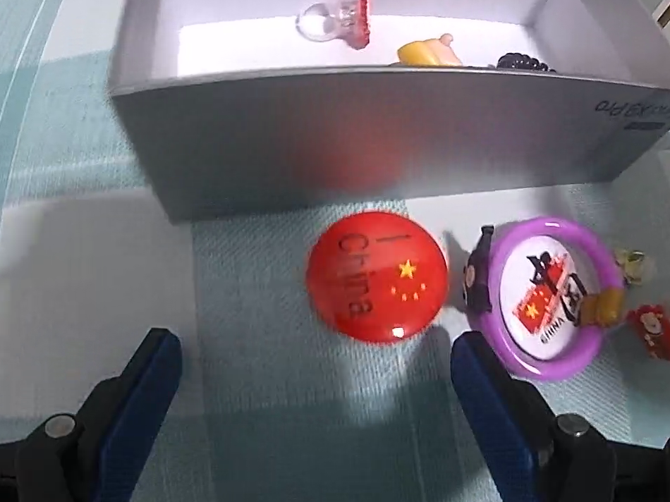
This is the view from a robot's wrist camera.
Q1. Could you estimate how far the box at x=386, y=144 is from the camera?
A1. Approximately 11.0 centimeters.

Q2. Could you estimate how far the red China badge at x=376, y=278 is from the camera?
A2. Approximately 12.6 centimeters.

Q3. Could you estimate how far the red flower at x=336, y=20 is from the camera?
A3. Approximately 16.5 centimeters.

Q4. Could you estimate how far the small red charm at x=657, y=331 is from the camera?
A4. Approximately 11.9 centimeters.

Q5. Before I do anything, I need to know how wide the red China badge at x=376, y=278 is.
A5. It's about 4.3 centimeters across.

